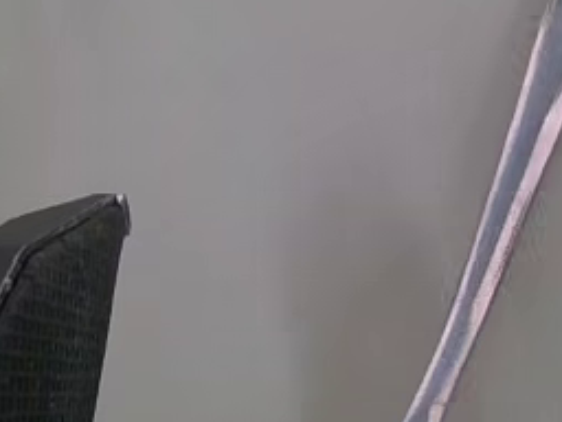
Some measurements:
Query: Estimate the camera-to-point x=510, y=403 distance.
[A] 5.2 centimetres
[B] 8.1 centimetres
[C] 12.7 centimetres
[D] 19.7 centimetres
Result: [C]
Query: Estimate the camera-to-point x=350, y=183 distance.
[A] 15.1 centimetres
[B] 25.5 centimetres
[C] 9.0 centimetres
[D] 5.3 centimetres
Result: [A]
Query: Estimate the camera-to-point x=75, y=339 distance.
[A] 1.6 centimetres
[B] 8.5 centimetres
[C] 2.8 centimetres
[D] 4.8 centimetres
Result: [B]
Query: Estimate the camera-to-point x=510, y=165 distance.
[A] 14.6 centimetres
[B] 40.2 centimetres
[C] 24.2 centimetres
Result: [A]
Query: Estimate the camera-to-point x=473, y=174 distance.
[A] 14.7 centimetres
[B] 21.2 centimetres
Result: [A]
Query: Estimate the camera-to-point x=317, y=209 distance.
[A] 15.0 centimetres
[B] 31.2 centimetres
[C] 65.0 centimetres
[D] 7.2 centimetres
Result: [A]
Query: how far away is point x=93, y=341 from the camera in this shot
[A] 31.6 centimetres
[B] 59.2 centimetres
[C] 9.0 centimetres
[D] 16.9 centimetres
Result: [C]
